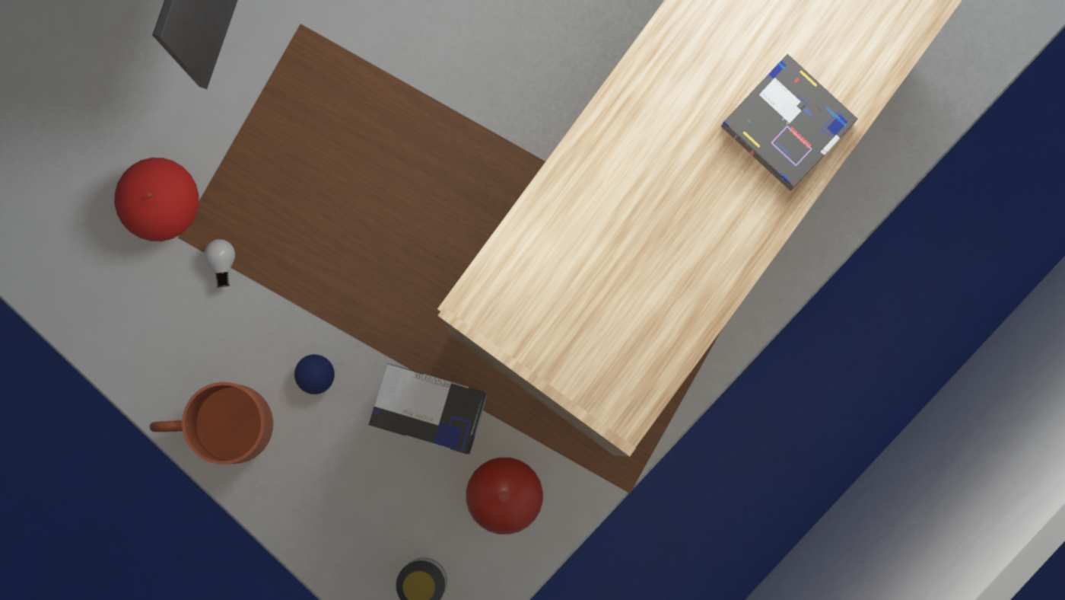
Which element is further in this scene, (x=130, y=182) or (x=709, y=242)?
(x=130, y=182)

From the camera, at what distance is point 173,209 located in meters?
2.725

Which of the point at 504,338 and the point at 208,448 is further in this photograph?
the point at 208,448

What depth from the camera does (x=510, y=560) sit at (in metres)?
2.776

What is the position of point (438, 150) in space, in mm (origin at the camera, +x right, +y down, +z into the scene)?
(-93, -149, 2798)

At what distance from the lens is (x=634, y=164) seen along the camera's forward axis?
2348mm

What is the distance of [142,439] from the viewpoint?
12.111 feet

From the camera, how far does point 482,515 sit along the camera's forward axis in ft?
8.922

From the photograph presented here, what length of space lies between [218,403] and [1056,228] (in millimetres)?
1378

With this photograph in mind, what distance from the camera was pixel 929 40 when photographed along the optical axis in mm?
2354

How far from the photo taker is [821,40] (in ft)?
7.723

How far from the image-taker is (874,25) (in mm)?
2355

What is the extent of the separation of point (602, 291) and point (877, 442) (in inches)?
55.85

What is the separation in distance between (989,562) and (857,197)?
0.584m

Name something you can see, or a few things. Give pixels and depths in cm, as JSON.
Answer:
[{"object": "bottle", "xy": [421, 580], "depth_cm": 265.8}, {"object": "ball", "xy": [314, 374], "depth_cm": 274.6}]

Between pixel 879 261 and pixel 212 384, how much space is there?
4.189ft

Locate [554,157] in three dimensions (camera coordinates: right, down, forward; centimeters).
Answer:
(1.8, -11.9, 234.9)
